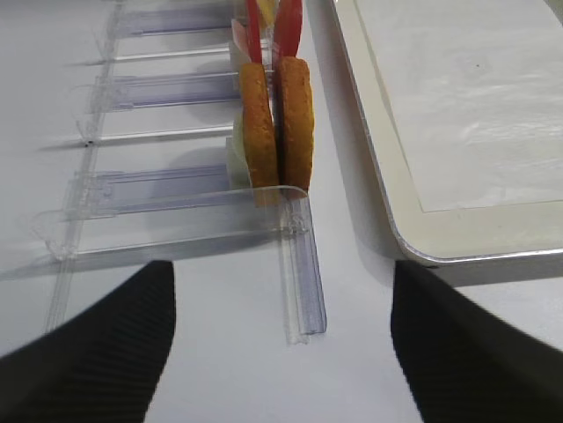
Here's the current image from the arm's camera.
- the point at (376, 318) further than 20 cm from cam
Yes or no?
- Yes
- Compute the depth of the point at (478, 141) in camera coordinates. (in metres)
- 0.363 m
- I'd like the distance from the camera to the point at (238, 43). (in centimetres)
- 35.7 cm
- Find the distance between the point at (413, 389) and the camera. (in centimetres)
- 10.6 cm
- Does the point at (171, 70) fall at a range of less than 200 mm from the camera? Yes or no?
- No
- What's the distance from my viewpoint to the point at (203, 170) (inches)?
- 14.0 in
